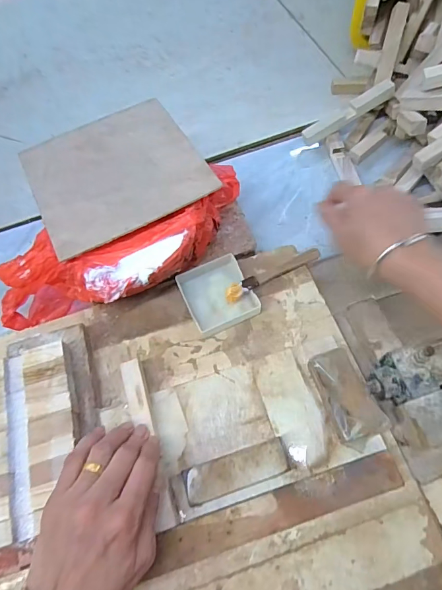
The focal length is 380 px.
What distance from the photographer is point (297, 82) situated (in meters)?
0.65

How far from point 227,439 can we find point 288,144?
1.462 ft

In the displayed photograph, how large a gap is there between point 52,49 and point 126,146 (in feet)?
1.49

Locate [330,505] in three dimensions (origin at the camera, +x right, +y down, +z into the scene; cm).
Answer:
(9.1, 17.6, 32.2)

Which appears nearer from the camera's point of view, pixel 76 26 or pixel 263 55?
pixel 263 55

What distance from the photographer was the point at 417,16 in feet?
1.78

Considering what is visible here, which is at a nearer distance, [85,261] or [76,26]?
[85,261]

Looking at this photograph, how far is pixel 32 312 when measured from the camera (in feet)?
1.56

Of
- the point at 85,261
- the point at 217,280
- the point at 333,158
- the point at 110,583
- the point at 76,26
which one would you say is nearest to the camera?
the point at 110,583

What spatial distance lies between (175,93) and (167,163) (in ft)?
0.94

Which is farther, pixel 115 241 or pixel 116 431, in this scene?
pixel 115 241

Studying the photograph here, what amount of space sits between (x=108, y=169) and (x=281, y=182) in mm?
249

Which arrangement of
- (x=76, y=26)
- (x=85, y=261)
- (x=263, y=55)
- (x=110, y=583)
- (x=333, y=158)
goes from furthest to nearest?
(x=76, y=26), (x=263, y=55), (x=333, y=158), (x=85, y=261), (x=110, y=583)

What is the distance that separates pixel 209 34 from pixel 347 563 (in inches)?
31.91

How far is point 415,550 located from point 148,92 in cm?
71.4

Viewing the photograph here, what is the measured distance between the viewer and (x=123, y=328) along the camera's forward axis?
0.42m

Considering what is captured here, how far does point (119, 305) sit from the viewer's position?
43.0 cm

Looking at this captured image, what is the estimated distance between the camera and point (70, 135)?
1.540 ft

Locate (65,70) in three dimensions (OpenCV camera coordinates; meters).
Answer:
(-0.284, -0.409, 0.701)

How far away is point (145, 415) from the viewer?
35.5cm

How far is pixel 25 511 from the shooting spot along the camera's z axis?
0.32 metres

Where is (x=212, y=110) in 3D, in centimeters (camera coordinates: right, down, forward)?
(-1.4, -29.9, 62.3)

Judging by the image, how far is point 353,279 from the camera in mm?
464
